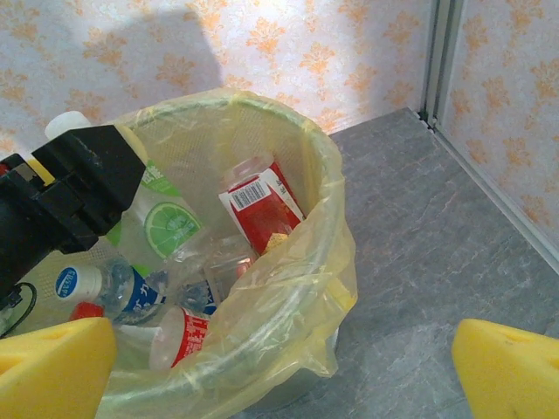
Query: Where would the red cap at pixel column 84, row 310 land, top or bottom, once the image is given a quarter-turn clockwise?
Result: top
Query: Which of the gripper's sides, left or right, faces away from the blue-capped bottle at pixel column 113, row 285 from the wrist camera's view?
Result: right
